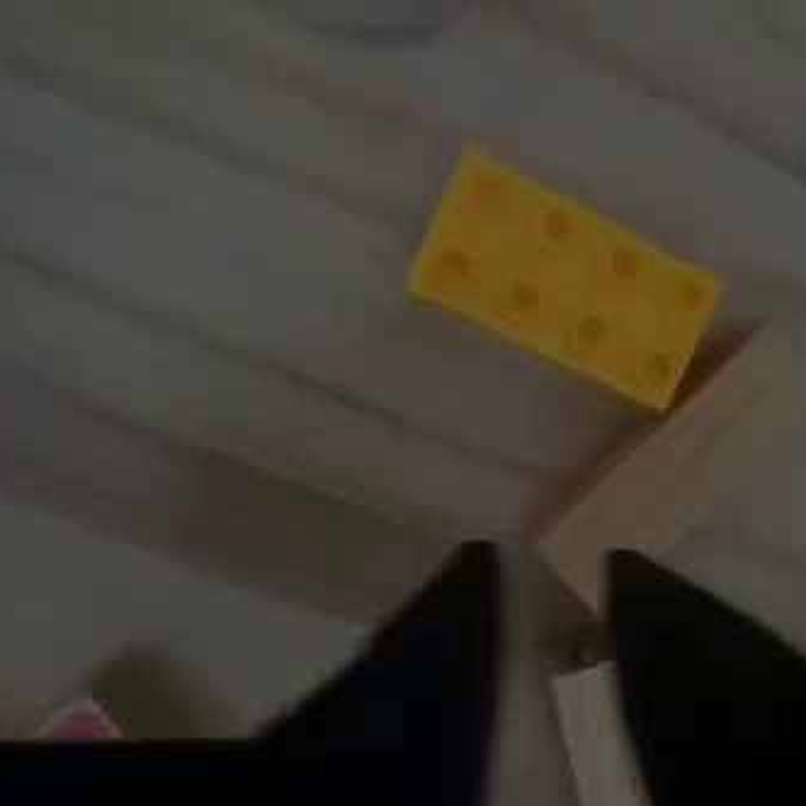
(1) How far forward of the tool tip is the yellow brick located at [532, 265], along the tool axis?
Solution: 0.069 meters
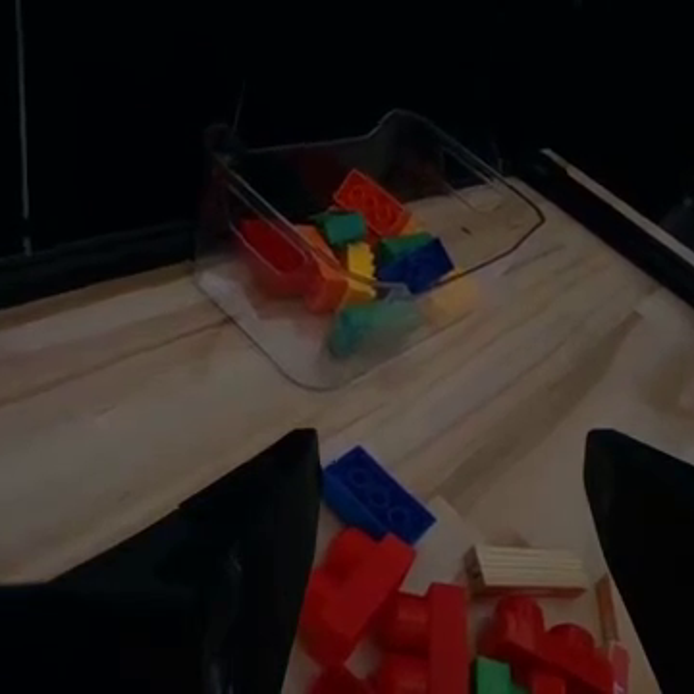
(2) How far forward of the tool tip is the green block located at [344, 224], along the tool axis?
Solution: 0.434 meters
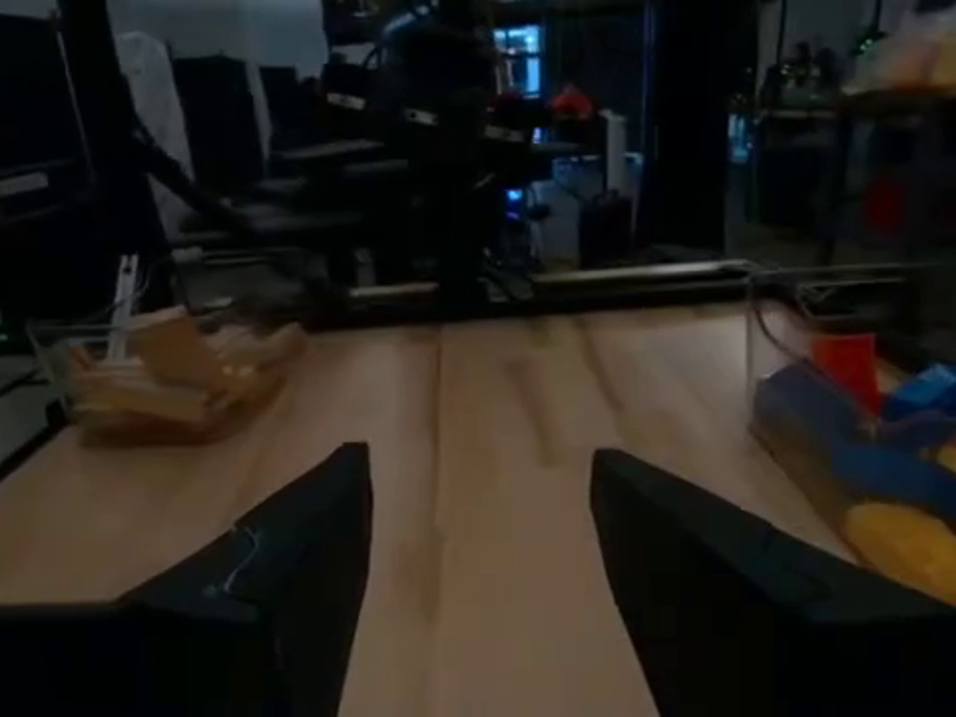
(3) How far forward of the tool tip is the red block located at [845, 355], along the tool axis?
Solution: 0.305 meters
